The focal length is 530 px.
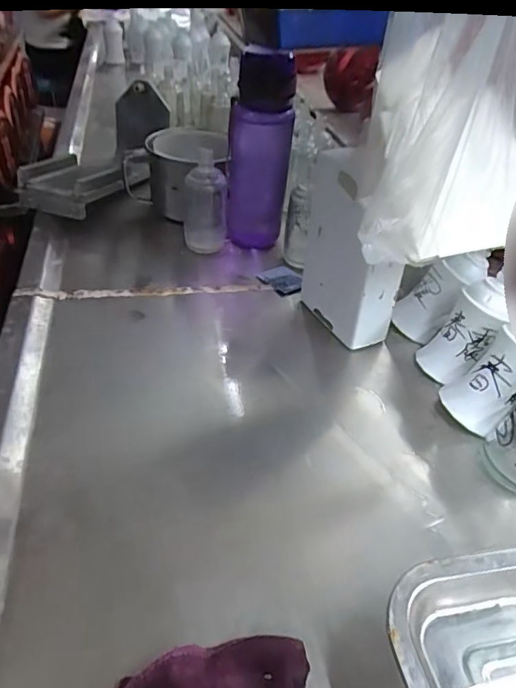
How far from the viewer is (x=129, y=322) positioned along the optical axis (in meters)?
0.564

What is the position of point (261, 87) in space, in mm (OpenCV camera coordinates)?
(4, -298, 610)

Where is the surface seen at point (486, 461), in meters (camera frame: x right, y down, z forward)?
(0.193, 0.099, 0.443)

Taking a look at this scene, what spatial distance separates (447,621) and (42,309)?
46.5cm

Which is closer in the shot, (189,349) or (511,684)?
(511,684)

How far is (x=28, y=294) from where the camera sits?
1.856ft

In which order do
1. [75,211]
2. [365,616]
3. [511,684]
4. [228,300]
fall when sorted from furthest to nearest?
[75,211] → [228,300] → [365,616] → [511,684]

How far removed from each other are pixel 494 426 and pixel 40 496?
0.367m

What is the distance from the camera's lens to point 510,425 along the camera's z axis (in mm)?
433

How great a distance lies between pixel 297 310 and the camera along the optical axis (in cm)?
59.1

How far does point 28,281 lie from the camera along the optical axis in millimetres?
575

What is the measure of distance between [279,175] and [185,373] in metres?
0.306

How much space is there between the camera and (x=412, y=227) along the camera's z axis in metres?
0.356

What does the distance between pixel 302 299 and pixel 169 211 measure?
0.253m

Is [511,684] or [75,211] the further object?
[75,211]

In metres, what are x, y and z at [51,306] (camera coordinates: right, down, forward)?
(-0.219, -0.040, 0.558)

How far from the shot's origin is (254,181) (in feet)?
2.288

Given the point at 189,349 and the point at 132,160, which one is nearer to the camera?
the point at 189,349

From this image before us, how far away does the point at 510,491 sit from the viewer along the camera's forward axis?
1.402 ft

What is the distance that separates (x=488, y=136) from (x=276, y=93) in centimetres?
34.9

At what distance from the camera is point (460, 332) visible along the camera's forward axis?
19.44 inches

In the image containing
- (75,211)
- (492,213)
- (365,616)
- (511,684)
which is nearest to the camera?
(511,684)

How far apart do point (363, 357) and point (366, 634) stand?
27.0cm
